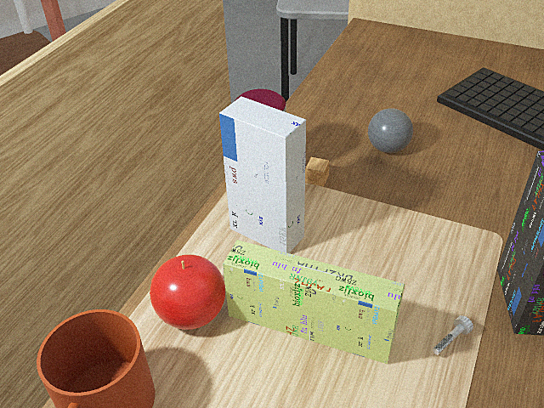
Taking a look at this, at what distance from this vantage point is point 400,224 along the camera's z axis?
0.748 metres

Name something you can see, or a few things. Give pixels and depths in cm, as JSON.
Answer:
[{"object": "cube", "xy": [317, 171], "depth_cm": 79.2}, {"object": "ball", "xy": [390, 130], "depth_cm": 81.6}]

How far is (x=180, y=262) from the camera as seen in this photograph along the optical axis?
2.006 feet

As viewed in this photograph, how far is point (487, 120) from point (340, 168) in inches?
9.93

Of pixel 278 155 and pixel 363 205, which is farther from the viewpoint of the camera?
pixel 363 205

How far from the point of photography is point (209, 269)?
0.611 meters

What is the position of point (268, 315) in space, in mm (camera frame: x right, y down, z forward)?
(-4, 117, 620)

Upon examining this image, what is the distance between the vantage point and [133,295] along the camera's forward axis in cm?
67.4

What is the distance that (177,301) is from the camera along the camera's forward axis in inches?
23.19

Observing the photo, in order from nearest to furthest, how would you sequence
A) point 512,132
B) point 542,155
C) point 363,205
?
1. point 542,155
2. point 363,205
3. point 512,132

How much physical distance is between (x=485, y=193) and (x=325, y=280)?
33.3cm

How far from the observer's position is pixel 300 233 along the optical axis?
72.1 centimetres

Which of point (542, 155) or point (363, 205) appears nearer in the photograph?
point (542, 155)

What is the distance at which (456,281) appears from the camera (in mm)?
677

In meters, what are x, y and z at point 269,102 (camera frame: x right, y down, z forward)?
(-0.004, -0.127, 0.742)

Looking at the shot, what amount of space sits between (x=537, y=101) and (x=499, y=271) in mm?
376

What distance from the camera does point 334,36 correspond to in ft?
9.381

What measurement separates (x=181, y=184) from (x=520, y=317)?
91.6 centimetres
